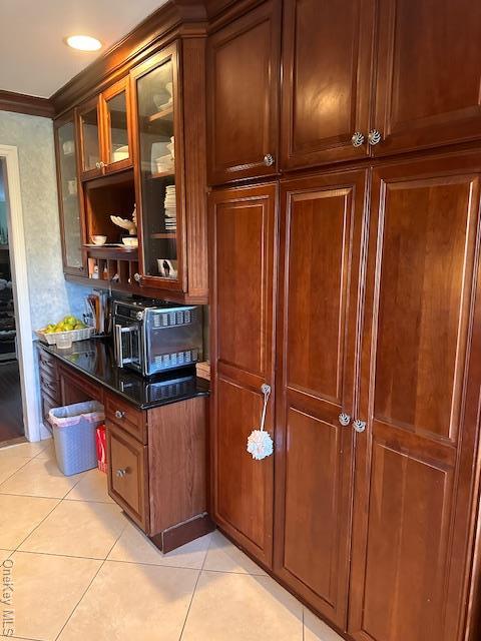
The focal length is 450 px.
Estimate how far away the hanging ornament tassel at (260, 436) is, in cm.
179.3
